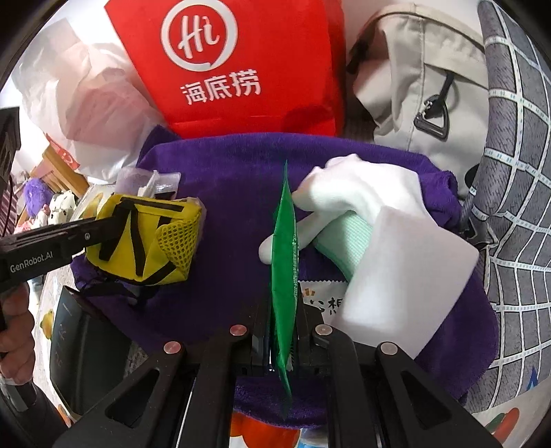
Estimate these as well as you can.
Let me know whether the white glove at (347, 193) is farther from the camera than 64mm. Yep
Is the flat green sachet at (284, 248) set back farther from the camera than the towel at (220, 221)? Nope
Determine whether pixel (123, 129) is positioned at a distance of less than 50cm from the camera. Yep
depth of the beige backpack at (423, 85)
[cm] 11.6cm
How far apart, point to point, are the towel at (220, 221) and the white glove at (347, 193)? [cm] 12.5cm
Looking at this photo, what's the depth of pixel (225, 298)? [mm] 153mm
